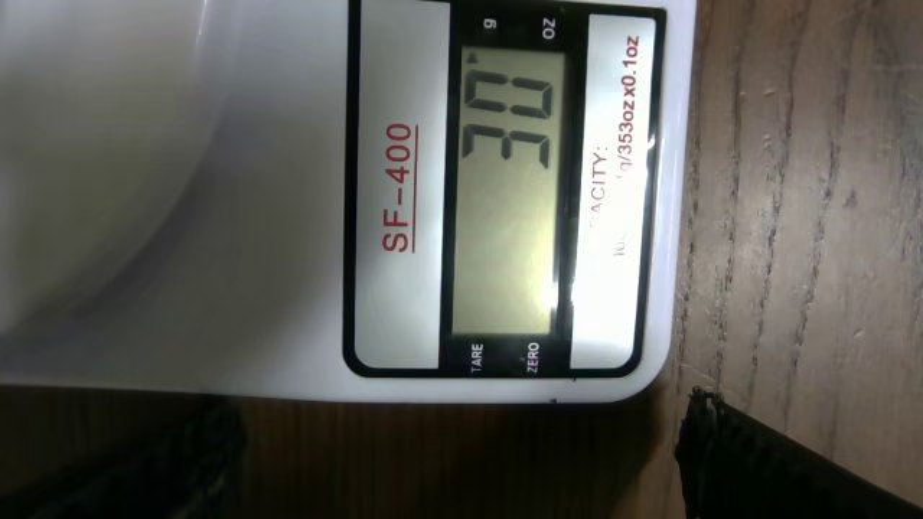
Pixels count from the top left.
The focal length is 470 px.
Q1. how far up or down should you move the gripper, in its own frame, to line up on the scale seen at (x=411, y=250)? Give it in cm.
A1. up 3.6 cm

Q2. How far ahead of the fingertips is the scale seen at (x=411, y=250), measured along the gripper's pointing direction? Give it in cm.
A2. about 0.7 cm

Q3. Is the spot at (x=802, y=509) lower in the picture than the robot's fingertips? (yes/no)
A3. yes

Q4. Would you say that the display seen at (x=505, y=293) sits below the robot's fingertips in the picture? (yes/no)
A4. no

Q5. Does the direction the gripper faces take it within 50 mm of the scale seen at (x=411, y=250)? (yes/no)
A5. yes

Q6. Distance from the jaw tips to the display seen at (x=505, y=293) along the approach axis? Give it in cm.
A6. about 0.5 cm

